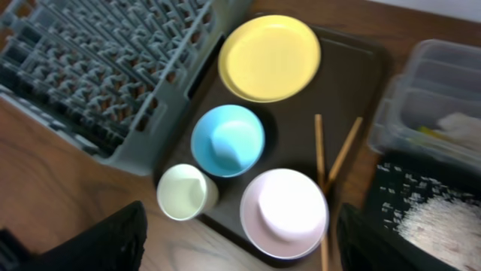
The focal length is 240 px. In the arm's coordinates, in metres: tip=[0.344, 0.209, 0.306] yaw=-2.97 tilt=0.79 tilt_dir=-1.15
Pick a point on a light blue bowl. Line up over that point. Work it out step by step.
Light blue bowl: at (228, 140)
Spot straight below the gripper: (288, 219)
Error right in the picture ≈ -0.097 m
Error up in the picture ≈ 0.132 m
Picture right, in the arm's axes = (cos(yaw), sin(yaw)) = (cos(-2.97), sin(-2.97)) = (-0.985, -0.171)
Picture up, in the arm's axes = (-sin(yaw), cos(yaw)) = (0.171, -0.985)
Move = error right * picture right + error up * picture up = -0.097 * (-0.985, -0.171) + 0.132 * (0.171, -0.985) = (0.118, -0.113) m
Target = tip + move = (0.344, 0.209) + (0.118, -0.113) = (0.462, 0.096) m
Length of the move = sqrt(0.118^2 + (-0.113)^2) = 0.163 m
Already lined up (within 0.02 m)? 0.163 >= 0.02, so no
